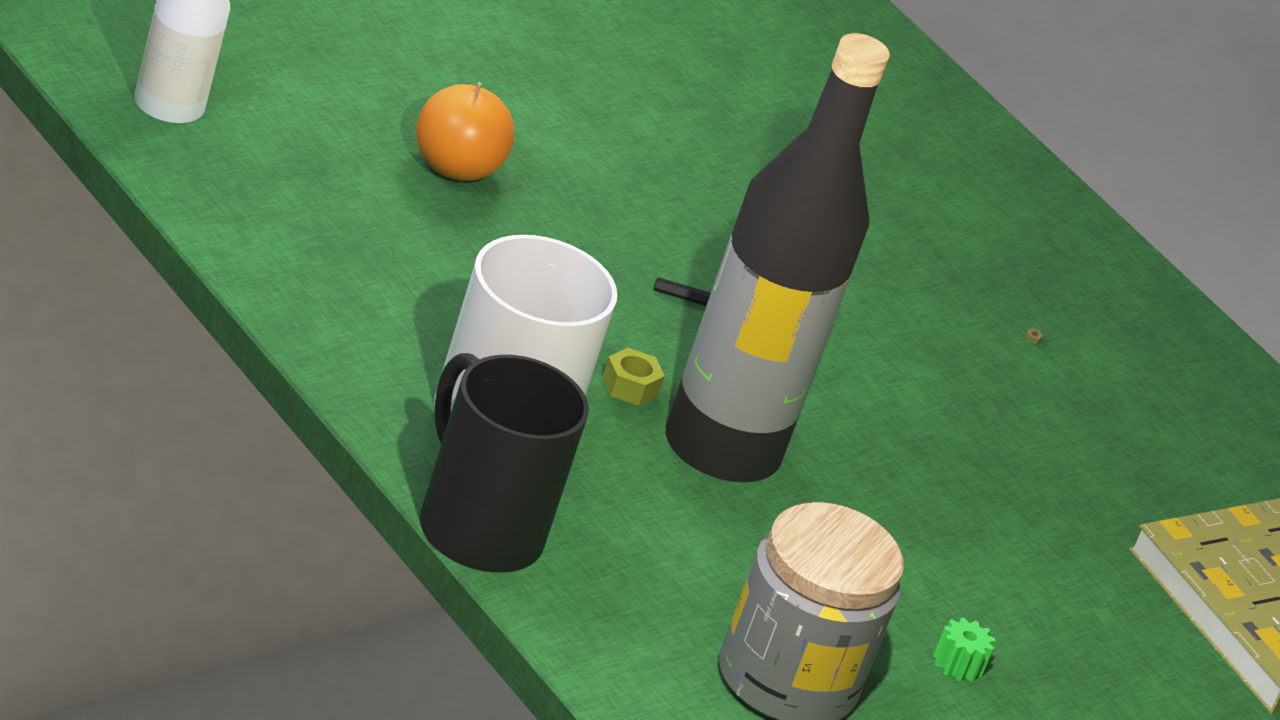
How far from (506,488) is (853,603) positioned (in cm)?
21.4

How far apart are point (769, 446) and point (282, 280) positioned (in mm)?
324

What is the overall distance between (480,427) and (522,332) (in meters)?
0.103

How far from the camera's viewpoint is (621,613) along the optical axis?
8.196 feet

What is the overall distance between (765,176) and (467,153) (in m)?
0.302

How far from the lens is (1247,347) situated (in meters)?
2.900

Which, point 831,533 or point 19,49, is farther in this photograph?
point 19,49

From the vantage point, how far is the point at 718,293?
257.5 cm

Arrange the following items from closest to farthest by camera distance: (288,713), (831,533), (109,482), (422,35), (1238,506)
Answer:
(831,533) < (1238,506) < (422,35) < (109,482) < (288,713)

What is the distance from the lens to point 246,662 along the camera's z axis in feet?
11.680

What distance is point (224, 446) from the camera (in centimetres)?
336.7

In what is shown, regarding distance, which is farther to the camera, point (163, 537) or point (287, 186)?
point (163, 537)

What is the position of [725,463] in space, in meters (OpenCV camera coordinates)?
(0.052, 0.064, 2.619)

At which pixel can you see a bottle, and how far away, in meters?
[780,285], 2.539 meters

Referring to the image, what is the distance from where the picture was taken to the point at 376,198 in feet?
9.072

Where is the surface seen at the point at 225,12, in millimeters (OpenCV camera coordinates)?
(-266, -223, 2738)

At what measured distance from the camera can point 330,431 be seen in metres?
2.564

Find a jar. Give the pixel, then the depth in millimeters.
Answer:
(812, 613), 2405 millimeters

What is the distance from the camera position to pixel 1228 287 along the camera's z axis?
4.423m
